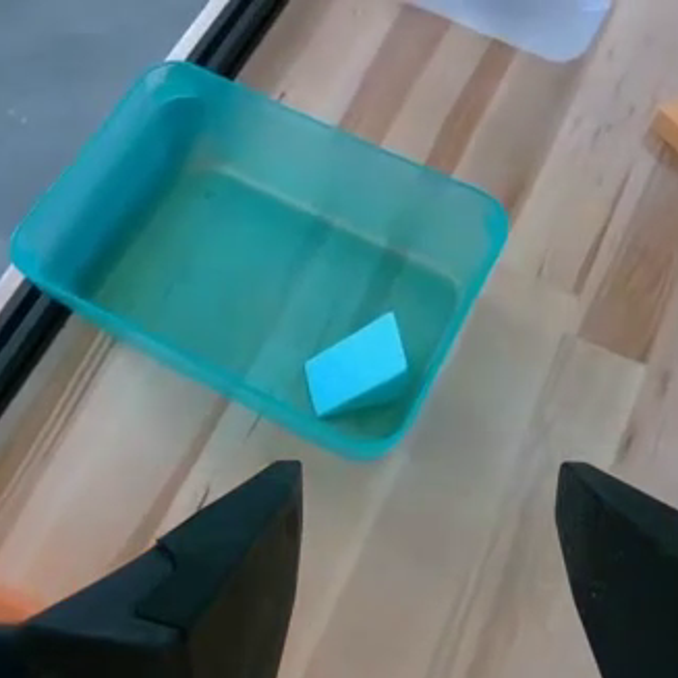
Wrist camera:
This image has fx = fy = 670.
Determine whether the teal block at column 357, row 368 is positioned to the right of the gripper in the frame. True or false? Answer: False.
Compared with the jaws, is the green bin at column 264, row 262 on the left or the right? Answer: Left.
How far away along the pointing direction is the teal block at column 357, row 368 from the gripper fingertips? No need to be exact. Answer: 19cm.
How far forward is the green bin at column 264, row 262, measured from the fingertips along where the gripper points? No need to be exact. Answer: 25cm.
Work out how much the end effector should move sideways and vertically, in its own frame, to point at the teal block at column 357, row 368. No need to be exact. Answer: 2cm left; 4cm down.
